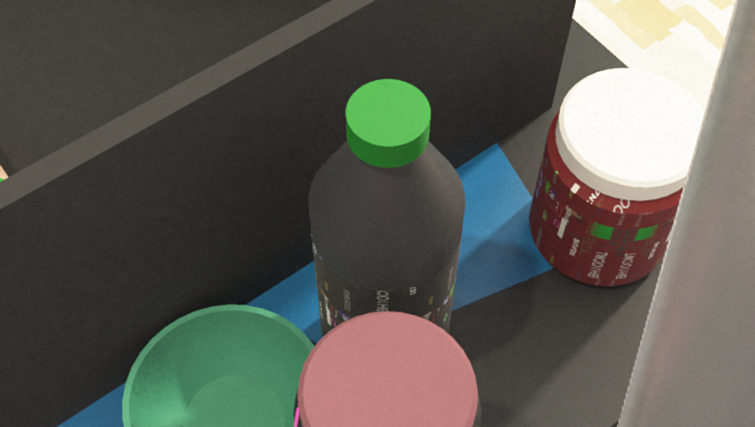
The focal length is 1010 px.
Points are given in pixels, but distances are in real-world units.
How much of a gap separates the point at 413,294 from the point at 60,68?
0.31 metres

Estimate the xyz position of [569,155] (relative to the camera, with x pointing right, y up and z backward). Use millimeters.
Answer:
(88, 27, -466)

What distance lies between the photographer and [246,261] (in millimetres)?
495

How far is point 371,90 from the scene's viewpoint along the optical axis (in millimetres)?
364

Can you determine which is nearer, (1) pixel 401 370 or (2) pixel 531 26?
(1) pixel 401 370

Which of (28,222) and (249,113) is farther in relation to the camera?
(249,113)

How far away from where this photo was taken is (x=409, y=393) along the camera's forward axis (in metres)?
0.35

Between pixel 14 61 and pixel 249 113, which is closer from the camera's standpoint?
pixel 249 113

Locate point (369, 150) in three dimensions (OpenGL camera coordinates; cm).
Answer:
(-0.3, 2.2, -35.5)

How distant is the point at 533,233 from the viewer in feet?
1.76

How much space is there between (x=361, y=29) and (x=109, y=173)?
0.12 metres

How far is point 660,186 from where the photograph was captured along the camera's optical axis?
0.45 m

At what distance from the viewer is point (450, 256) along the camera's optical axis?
0.41 m

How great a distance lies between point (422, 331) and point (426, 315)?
7.3cm

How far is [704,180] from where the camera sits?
213 mm

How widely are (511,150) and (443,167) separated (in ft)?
0.64

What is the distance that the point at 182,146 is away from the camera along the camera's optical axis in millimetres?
398
